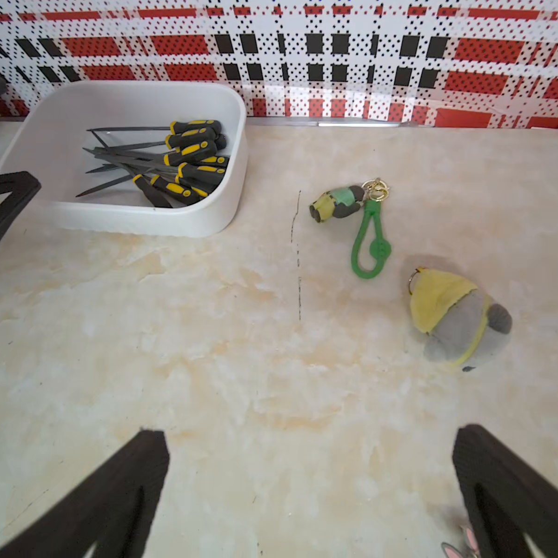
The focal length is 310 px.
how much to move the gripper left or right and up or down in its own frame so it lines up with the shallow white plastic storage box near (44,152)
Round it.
Left 31 cm and up 4 cm.
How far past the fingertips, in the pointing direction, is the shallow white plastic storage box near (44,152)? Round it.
32 cm.
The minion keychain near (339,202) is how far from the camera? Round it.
33 cm.
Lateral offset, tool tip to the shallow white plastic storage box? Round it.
Left 31 cm.
